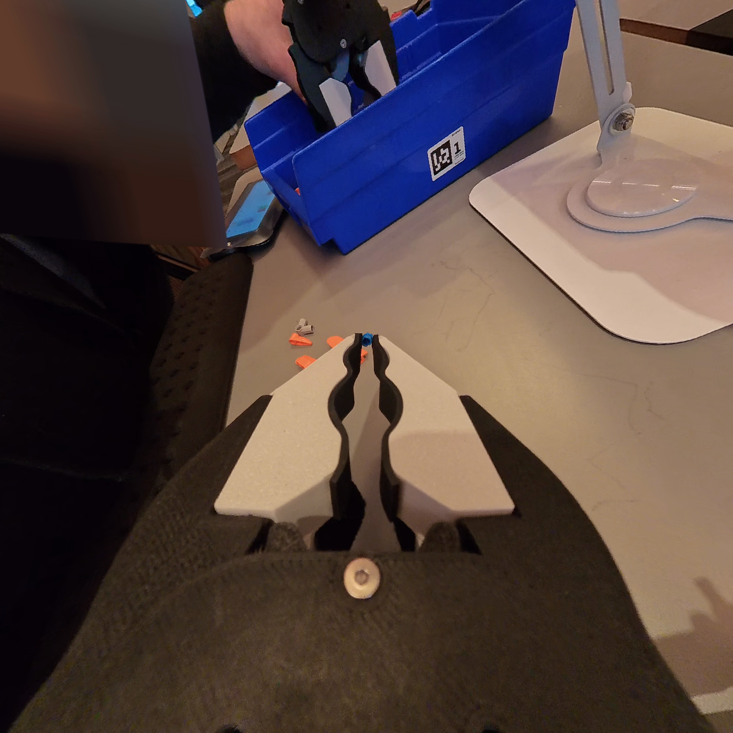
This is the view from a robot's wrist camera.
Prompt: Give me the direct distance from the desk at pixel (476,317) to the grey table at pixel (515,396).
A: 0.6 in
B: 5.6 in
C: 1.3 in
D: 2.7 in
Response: D: 2.7 in

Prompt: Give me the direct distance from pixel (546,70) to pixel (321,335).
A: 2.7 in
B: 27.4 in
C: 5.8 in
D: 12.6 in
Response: D: 12.6 in

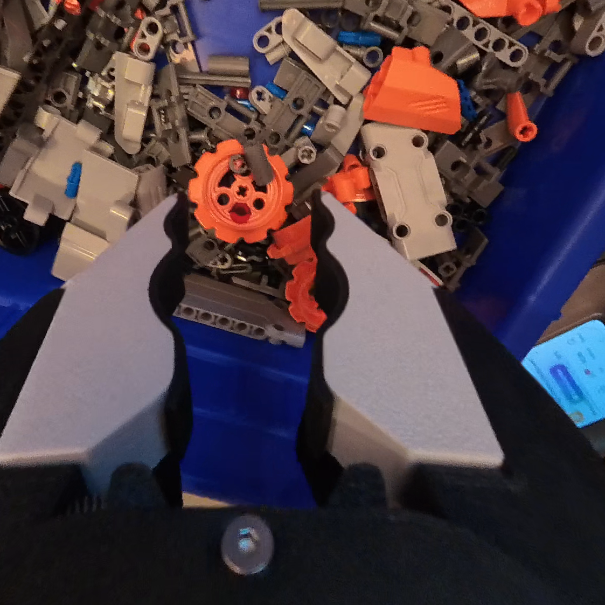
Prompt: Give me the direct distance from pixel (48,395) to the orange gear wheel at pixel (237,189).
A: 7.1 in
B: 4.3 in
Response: B: 4.3 in

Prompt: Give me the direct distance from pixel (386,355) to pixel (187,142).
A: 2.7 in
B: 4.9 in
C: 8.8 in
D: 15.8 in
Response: B: 4.9 in

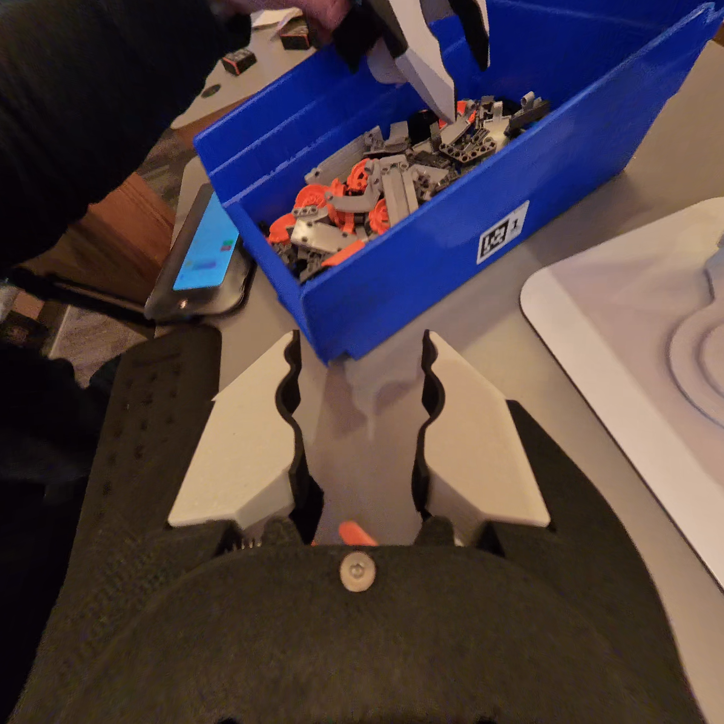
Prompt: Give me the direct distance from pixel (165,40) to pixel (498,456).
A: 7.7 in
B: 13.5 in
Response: B: 13.5 in

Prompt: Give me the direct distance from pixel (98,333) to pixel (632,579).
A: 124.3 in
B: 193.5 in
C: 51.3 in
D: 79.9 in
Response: D: 79.9 in

